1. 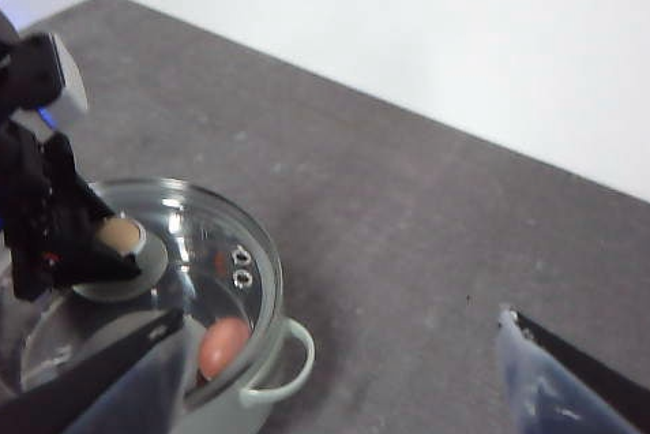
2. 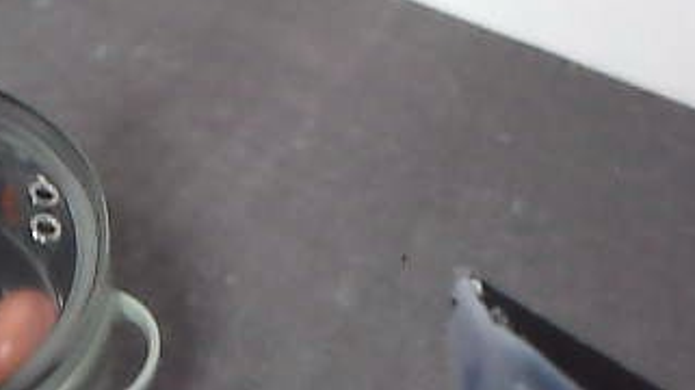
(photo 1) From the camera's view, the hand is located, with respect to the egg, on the right.
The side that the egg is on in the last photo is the left.
